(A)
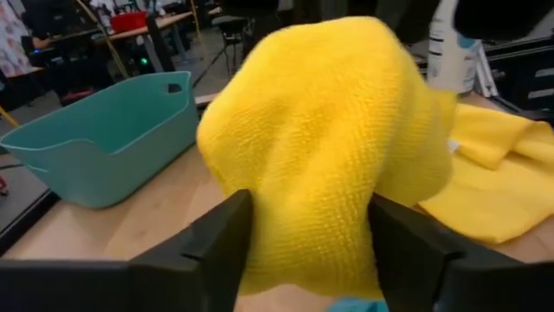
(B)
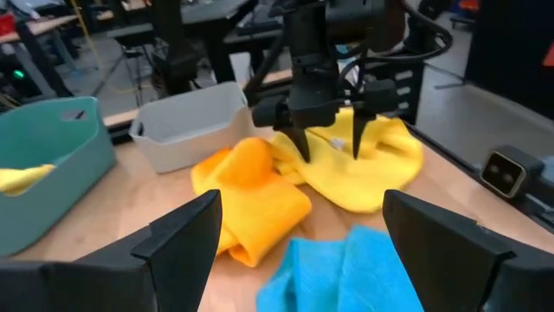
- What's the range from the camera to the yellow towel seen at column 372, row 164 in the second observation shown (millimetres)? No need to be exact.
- Its depth is about 406 mm.
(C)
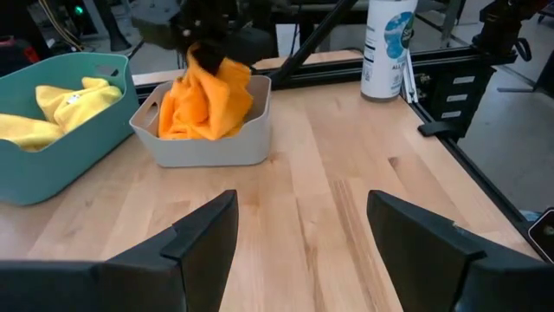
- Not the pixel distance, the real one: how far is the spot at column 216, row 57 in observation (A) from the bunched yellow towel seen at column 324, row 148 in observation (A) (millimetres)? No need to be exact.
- I get 4606 mm.
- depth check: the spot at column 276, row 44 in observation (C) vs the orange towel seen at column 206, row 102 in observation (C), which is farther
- The spot at column 276, row 44 in observation (C) is the more distant one.
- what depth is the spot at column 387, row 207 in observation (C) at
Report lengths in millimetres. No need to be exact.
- Close to 90 mm.
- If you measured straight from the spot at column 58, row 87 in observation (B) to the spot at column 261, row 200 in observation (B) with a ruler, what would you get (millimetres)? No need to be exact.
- Around 4082 mm, point to point.
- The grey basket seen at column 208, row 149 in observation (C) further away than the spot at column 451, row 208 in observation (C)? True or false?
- true
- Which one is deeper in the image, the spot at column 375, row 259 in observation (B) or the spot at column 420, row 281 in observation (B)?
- The more distant is the spot at column 375, row 259 in observation (B).
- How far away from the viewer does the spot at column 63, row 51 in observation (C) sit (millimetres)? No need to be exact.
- 3367 mm, roughly.
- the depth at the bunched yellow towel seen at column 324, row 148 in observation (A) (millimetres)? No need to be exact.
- I'd estimate 93 mm.
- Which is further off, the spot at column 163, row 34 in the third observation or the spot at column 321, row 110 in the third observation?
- That's the spot at column 321, row 110 in the third observation.
